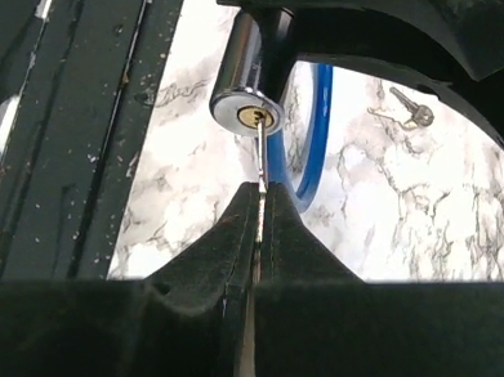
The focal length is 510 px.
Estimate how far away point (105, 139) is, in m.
0.36
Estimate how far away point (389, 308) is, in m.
0.03
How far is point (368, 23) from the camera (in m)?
0.17
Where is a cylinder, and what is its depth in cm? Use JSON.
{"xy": [259, 57], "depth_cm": 15.9}
